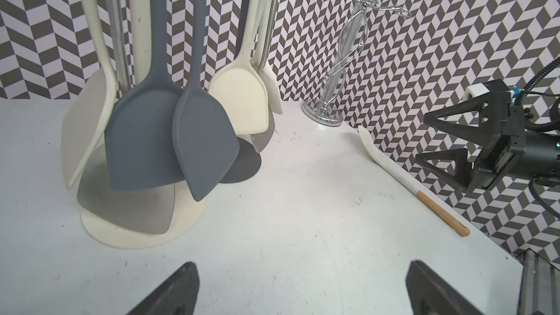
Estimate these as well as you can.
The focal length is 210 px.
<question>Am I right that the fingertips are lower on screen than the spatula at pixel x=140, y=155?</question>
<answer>yes</answer>
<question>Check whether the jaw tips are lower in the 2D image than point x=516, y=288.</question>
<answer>no</answer>
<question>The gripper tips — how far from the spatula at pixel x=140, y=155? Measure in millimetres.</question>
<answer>181 millimetres</answer>
